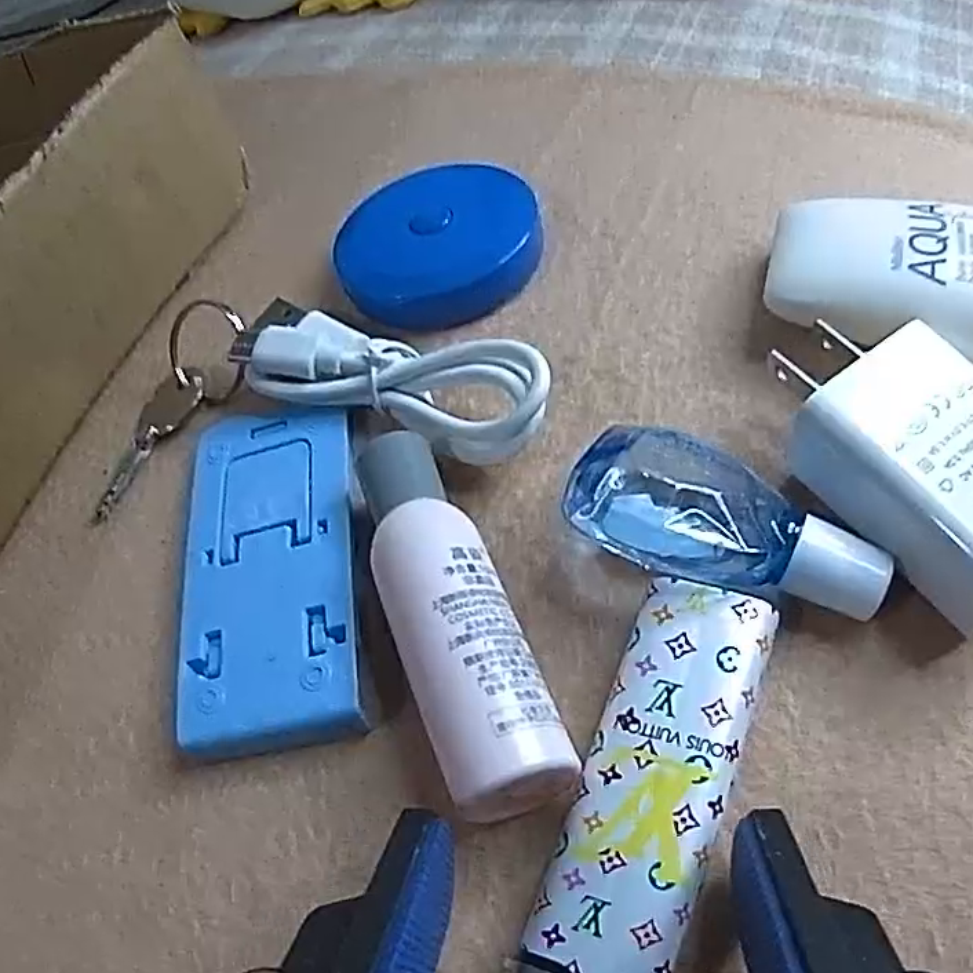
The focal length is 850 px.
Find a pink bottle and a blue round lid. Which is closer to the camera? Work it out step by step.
Pink bottle: pixel (469, 670), depth: about 12.8 cm
Blue round lid: pixel (437, 243), depth: about 17.8 cm
Comparison: 12.8 < 17.8
Closer to the camera: pink bottle
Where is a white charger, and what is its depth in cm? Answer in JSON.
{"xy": [944, 470], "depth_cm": 12.9}
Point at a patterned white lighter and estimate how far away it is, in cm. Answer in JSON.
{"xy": [655, 801], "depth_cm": 12.5}
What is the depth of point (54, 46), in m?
0.179
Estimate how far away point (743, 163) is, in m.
0.198
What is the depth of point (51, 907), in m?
0.137
